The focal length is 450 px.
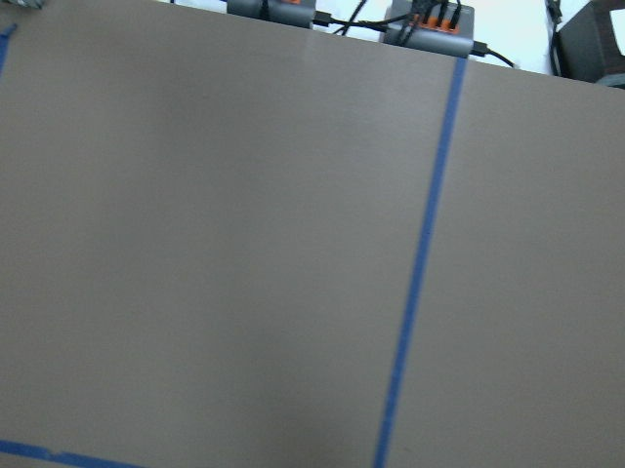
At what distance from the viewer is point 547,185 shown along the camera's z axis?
39.7cm

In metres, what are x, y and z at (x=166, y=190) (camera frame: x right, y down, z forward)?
(-0.126, -0.036, 0.386)

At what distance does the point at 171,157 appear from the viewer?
15.35 inches

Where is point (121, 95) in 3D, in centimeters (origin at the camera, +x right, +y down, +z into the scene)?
(-16.8, -12.0, 39.4)

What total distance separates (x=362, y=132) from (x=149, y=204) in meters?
0.194

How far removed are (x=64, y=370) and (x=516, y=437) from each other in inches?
14.76

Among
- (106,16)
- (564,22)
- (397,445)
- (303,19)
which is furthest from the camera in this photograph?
(564,22)

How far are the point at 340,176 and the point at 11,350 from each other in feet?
1.010

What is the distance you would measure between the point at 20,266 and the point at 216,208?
6.65 inches

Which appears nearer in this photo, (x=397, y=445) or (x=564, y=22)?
(x=397, y=445)

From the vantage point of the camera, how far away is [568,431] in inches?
14.79

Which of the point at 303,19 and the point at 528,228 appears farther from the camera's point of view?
the point at 303,19

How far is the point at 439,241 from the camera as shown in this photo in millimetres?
390

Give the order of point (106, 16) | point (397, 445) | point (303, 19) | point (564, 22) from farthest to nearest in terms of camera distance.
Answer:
point (564, 22)
point (303, 19)
point (106, 16)
point (397, 445)

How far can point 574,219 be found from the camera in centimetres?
39.4

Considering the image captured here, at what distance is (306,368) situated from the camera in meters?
0.373

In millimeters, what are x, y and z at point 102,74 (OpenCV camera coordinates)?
(-186, -139, 395)

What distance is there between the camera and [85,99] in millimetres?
392

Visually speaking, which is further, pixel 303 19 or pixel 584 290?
pixel 303 19

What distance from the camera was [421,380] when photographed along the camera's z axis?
37.7 cm

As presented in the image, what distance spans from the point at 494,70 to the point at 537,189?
114 millimetres

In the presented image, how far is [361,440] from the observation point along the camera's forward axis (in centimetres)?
37.0

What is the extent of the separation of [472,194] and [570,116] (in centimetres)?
11.6
